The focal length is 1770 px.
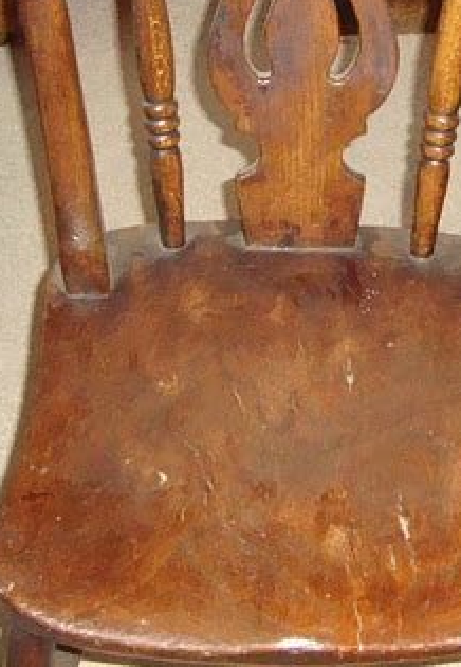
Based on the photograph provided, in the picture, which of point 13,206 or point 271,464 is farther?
point 13,206

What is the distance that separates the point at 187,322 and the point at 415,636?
317 millimetres

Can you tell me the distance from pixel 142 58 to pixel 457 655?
477 millimetres

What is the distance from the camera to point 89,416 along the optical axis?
1253mm

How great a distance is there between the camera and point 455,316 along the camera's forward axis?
4.29 ft

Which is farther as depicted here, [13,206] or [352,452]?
[13,206]

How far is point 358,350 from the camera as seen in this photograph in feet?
4.24

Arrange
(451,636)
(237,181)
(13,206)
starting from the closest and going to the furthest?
(451,636), (237,181), (13,206)

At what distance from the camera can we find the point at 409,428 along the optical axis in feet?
4.06

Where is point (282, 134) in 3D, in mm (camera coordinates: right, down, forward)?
(37, -144, 1277)

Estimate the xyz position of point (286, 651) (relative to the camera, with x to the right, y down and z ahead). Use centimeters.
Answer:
(4, 20, 112)

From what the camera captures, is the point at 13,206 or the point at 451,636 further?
the point at 13,206

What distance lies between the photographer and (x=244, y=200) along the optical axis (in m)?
1.33

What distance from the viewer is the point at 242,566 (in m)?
1.16

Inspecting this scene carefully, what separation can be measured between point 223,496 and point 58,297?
0.23 meters

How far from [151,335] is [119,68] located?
3.55 feet

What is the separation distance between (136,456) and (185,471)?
36 millimetres

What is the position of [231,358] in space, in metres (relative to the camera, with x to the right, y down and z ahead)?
(0.00, 0.02, 1.29)

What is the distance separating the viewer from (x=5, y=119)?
7.42ft

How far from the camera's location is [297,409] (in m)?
1.26

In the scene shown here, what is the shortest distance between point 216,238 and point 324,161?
13 centimetres

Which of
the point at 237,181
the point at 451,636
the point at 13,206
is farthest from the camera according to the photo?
the point at 13,206

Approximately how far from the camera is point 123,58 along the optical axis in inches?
92.1
